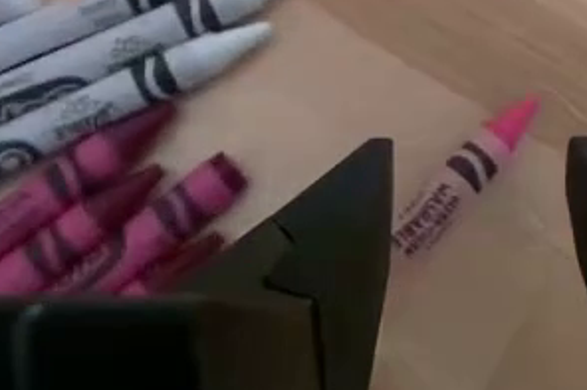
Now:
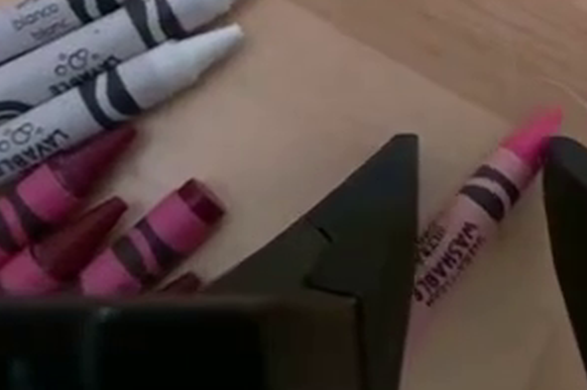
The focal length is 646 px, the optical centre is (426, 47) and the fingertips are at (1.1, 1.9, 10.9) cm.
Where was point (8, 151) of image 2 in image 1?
[69, 119]
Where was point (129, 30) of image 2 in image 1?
[175, 22]
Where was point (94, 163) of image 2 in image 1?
[138, 134]
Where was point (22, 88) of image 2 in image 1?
[83, 66]
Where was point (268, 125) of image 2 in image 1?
[288, 110]
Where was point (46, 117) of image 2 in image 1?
[101, 92]
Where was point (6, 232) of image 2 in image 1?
[65, 187]
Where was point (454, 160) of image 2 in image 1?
[446, 146]
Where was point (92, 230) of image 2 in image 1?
[134, 191]
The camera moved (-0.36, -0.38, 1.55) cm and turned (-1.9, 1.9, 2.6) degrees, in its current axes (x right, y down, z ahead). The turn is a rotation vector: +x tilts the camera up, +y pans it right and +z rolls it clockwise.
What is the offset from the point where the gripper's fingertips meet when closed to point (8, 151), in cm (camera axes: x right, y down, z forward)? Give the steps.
Same point in image 1: (69, 119)
Lens distortion: small
With the camera's turn undone = (69, 119) rotated by (1.9, -1.9, -2.6) degrees = (45, 115)
Parallax in x = 45 - 8 = 37 px
Pixels from centre = 45 - 426 = -381 px
Depth = (focal length · move right - pixels from centre · move ahead) / parallax = (646 · (-0.36) - (-381) · 1.55) / 37 = (-232.56 - (-590.55)) / 37 = 357.99 / 37 = 9.7 cm
Right of the camera = (x - centre x) · depth / focal length = (8 - 426) · 9.7 / 646 = -6.3 cm
Down from the camera = (y - centre y) · depth / focal length = (151 - 47) · 9.7 / 646 = 1.6 cm
Offset = (right, down, depth) - fingertips = (-6.3, 1.6, 9.7) - (1.1, 1.9, 10.9) = (-7.4, -0.3, -1.2) cm
Between the fingers? no
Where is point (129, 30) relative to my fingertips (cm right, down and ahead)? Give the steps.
Same point in image 1: (175, 22)
Lens distortion: small
With the camera's turn undone = (175, 22) rotated by (1.9, -1.9, -2.6) degrees = (148, 12)
Parallax in x = 148 - 129 = 19 px
Pixels from centre = 148 - 426 = -278 px
Depth = (focal length · move right - pixels from centre · move ahead) / parallax = (646 · (-0.36) - (-278) · 1.55) / 19 = (-232.56 - (-430.9)) / 19 = 198.34 / 19 = 10.4 cm
Right of the camera = (x - centre x) · depth / focal length = (129 - 426) · 10.4 / 646 = -4.8 cm
Down from the camera = (y - centre y) · depth / focal length = (30 - 47) · 10.4 / 646 = -0.3 cm
Offset = (right, down, depth) - fingertips = (-4.8, -0.3, 10.4) - (1.1, 1.9, 10.9) = (-5.9, -2.2, -0.5) cm
Between the fingers? no
